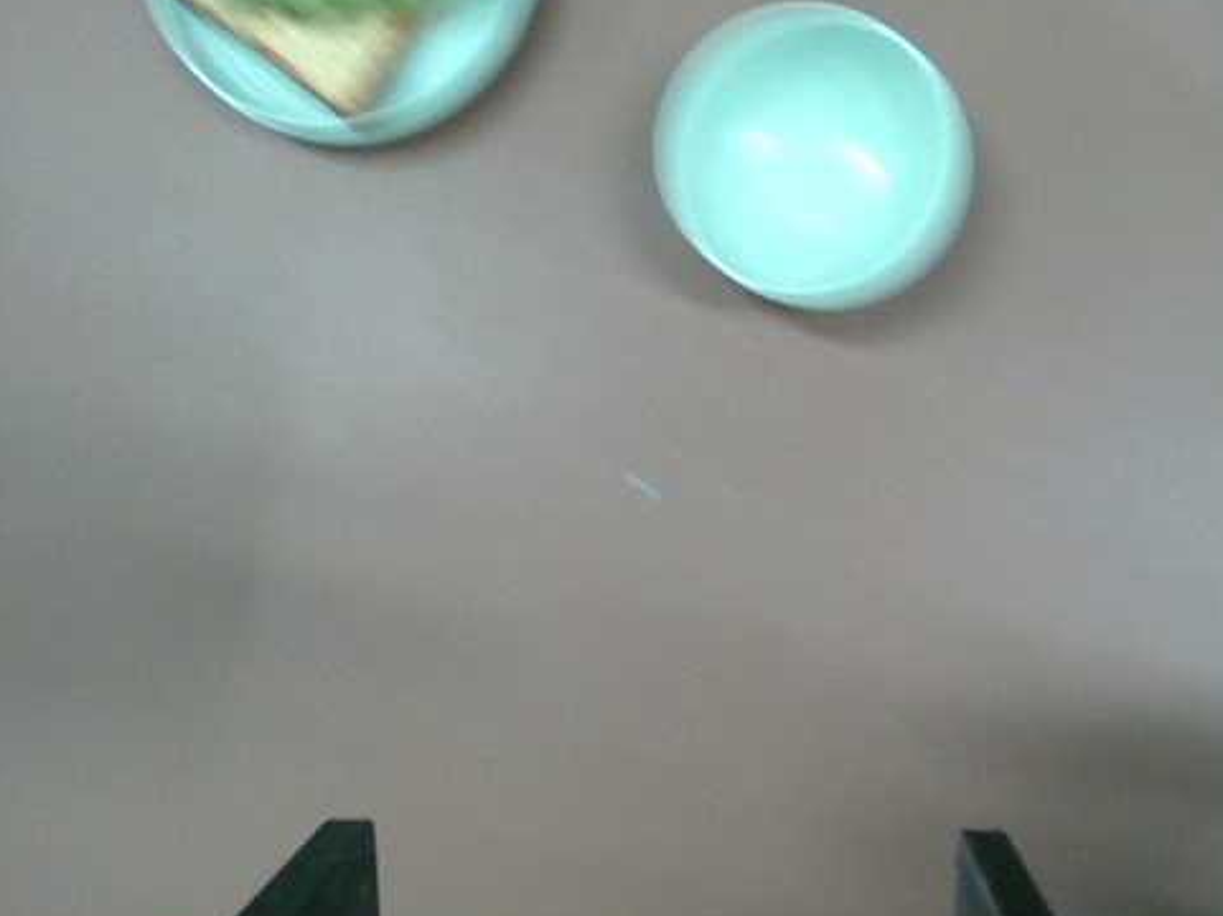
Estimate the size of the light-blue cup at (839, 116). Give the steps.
Actual size ≈ 13.3 cm
Edges: (733, 276), (897, 30)
Apparent size = √((897 − 733)² + (276 − 30)²) = 296 px
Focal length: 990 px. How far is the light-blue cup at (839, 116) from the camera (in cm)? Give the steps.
Depth = focal length × actual size / apparent size = 990 × 13.3 / 296 = 44.5 cm
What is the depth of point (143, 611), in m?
0.52
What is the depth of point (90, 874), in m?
0.52
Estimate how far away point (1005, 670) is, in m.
0.49
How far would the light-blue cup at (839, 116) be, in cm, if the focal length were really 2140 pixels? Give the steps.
Depth = focal length × actual size / apparent size = 2140 × 13.3 / 296 = 96.2 cm
